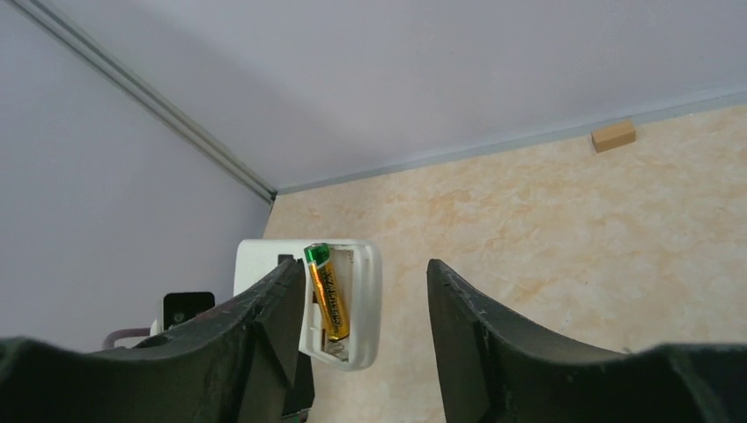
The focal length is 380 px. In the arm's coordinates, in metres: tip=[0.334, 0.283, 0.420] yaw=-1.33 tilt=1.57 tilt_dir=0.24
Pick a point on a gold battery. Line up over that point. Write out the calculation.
Gold battery: at (328, 291)
Spot straight below the gripper: (367, 270)
Error right in the picture ~ -0.020 m
Error up in the picture ~ -0.003 m
Picture right, in the arm's axes = (cos(yaw), sin(yaw)) = (cos(-1.33), sin(-1.33)) = (0.238, -0.971)
Picture up, in the arm's axes = (-sin(yaw), cos(yaw)) = (0.971, 0.238)
Move = error right * picture right + error up * picture up = -0.020 * (0.238, -0.971) + (-0.003) * (0.971, 0.238) = (-0.008, 0.019) m
Target = tip + move = (0.334, 0.283) + (-0.008, 0.019) = (0.326, 0.302) m
Length of the move = sqrt((-0.008)**2 + 0.019**2) = 0.021 m
Lined up to begin with (within 0.02 m)? 0.021 >= 0.02, so no
